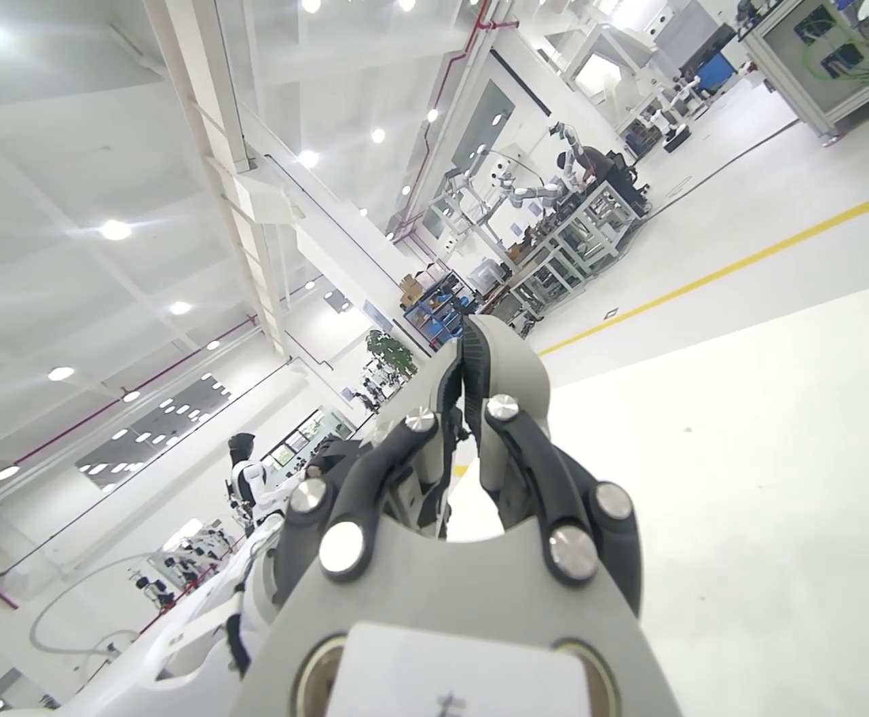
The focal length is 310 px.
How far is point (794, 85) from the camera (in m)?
1.973
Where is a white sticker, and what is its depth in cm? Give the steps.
Location: (394, 671)
Endpoints: (339, 669), (583, 669)
Size in pixels = 583 - 339 = 244 px
True size ≈ 3.7 cm
Distance from the camera = focal length * true size / size in pixels = 310 * 3.7 / 244 = 4.7 cm
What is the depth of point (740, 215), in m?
2.244
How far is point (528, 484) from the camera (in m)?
0.075
